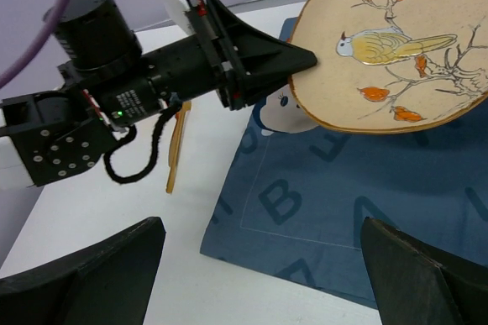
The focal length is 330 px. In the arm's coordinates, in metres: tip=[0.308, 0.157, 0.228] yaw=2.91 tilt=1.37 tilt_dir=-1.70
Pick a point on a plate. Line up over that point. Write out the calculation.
Plate: pixel (412, 50)
Going straight down, the gripper lands at: (366, 294)
Gap right in the image ≈ 0.091 m
Gap up in the image ≈ 0.178 m
Image right, in the arm's axes = (cos(yaw), sin(yaw)) = (cos(2.91), sin(2.91)) = (-0.973, 0.230)
Image up, in the arm's axes = (-sin(yaw), cos(yaw)) = (-0.230, -0.973)
Move = gap right * image right + gap up * image up = 0.091 * (-0.973, 0.230) + 0.178 * (-0.230, -0.973) = (-0.129, -0.152) m
Goal = tip + move = (0.308, 0.157) + (-0.129, -0.152) = (0.179, 0.005) m
Distance to move = sqrt((-0.129)^2 + (-0.152)^2) = 0.199 m
Already lined up (within 0.02 m)? 0.199 >= 0.02, so no
